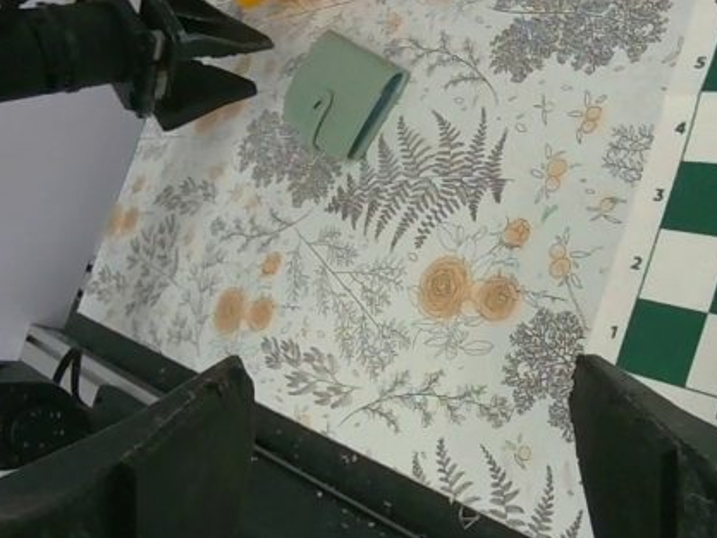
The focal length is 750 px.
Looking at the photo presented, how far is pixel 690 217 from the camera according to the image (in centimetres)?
35.6

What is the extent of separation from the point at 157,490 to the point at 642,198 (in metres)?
0.337

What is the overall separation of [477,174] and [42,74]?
0.955 ft

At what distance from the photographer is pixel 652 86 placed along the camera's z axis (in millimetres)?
393

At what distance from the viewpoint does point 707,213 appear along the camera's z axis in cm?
35.1

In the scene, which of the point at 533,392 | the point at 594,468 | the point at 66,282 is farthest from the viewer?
the point at 66,282

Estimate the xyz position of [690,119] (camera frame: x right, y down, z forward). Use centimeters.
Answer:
(17.1, -7.7, 37.0)

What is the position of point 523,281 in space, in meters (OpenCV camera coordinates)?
(0.094, 0.007, 0.416)

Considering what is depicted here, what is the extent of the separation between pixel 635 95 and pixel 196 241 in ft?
1.319

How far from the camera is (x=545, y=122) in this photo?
1.432ft

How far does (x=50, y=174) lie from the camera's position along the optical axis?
84.2 cm

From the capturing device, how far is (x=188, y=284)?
0.658 m

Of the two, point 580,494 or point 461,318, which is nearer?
point 580,494

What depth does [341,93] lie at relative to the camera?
1.895ft

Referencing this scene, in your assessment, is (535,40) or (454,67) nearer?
(535,40)

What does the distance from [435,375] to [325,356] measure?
99mm

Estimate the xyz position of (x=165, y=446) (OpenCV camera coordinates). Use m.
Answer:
(-0.025, 0.023, 0.100)

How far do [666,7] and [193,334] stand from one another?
432mm

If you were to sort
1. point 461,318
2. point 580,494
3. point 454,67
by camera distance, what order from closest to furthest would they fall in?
1. point 580,494
2. point 461,318
3. point 454,67

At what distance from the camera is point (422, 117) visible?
51.1 cm

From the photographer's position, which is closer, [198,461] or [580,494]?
[198,461]

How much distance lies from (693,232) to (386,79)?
0.268 metres

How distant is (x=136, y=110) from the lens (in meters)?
0.558
